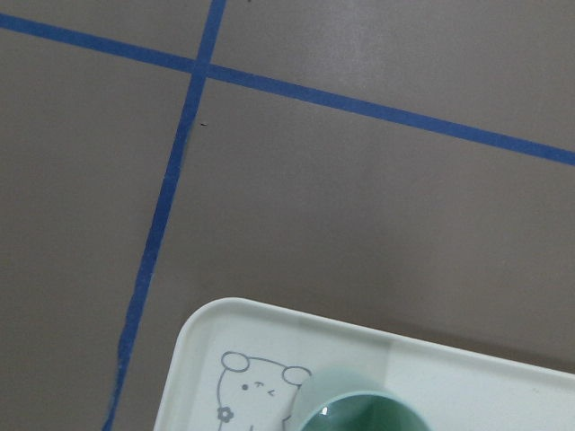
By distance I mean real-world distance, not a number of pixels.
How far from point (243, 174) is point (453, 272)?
16.2cm

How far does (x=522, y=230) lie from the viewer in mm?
295

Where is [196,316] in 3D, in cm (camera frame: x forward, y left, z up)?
(26.6, 5.9, -6.6)

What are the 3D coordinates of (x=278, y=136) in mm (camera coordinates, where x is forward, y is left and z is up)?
(290, 7, 55)

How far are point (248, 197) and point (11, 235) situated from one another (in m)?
0.158

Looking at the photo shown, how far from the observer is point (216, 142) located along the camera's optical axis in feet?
0.941

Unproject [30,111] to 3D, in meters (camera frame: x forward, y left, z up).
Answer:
(0.280, 0.174, 0.069)

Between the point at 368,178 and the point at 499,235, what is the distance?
0.102 meters

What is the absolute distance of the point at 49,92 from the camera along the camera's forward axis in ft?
0.926

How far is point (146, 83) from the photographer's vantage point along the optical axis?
28.7 centimetres

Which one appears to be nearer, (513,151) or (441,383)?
(441,383)

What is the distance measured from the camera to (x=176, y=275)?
0.911 feet

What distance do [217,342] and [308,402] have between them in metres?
0.071

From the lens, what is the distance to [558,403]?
282 millimetres

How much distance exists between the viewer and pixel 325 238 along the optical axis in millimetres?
286

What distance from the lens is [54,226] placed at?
0.903ft

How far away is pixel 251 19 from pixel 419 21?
0.123 m

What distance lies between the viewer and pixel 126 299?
274 mm

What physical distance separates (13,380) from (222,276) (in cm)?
14.9

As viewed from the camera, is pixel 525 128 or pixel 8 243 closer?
pixel 8 243
